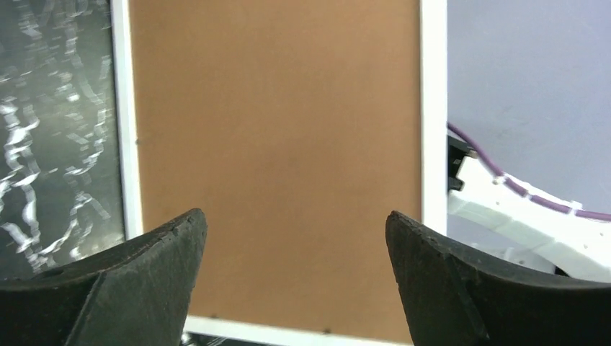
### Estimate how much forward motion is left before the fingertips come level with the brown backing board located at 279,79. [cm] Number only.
18.5

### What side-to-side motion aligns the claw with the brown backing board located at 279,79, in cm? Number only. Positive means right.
-1.8

